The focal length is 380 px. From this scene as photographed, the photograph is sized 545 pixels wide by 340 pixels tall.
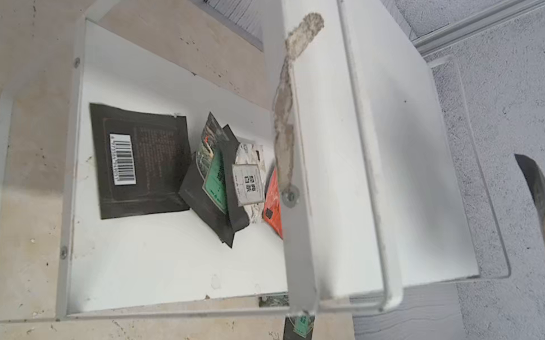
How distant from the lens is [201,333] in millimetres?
504

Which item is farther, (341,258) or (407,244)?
(407,244)

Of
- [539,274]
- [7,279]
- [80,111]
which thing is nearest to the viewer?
[80,111]

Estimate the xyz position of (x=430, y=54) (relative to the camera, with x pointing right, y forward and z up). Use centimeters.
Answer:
(35.8, 89.1, 25.1)

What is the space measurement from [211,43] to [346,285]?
1.915 ft

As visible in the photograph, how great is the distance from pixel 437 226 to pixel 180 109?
8.70 inches

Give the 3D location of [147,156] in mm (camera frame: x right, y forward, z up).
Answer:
(-97, 284, 9)

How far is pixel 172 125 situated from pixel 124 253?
0.350ft

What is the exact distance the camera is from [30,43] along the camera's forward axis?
1.270 ft

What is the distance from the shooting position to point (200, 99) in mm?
358

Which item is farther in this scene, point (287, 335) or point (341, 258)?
point (287, 335)

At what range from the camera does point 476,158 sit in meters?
0.80

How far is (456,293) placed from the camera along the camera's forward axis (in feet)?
2.66

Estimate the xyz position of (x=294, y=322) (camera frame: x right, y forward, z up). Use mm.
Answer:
(34, 676, -247)

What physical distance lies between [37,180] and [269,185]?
0.787 ft

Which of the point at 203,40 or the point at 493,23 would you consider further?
the point at 493,23

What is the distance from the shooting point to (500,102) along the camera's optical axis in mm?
802

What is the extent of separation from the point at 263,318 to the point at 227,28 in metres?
0.49

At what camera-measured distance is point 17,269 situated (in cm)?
33.9

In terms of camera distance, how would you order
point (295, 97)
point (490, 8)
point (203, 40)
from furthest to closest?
point (490, 8), point (203, 40), point (295, 97)

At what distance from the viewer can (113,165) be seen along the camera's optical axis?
0.26 meters

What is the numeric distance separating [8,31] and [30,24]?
27mm

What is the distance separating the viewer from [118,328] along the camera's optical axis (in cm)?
41.0
